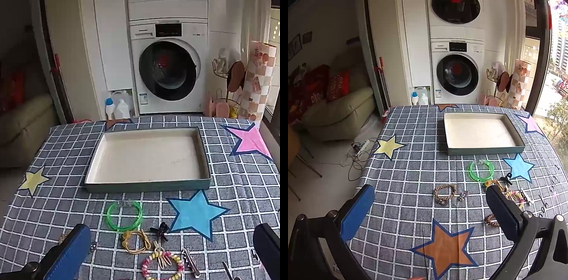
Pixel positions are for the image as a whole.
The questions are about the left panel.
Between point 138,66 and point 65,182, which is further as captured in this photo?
point 138,66

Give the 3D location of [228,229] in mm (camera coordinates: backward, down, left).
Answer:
(-319, 174, -172)

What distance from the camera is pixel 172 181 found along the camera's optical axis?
0.402m

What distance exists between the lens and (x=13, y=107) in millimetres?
1468

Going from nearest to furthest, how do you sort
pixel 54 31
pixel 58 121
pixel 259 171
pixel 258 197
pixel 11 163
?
pixel 258 197, pixel 259 171, pixel 54 31, pixel 11 163, pixel 58 121

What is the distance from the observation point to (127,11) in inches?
49.74

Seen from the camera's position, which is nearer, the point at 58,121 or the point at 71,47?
the point at 71,47

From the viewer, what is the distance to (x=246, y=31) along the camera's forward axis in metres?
1.150

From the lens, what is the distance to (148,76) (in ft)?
5.015

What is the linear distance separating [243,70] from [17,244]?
1.460m

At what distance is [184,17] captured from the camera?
1220 millimetres

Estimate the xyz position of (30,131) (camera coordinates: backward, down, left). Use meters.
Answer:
(-1.226, -0.090, 0.795)

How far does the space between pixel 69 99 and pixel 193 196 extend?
4.104ft

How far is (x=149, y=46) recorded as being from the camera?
1.367 m

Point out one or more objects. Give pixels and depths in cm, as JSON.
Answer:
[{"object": "shallow tray", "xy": [145, 184], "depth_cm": 41.3}]

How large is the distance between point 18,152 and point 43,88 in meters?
0.583

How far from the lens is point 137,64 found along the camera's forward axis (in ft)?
4.976

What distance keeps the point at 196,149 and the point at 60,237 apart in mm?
416
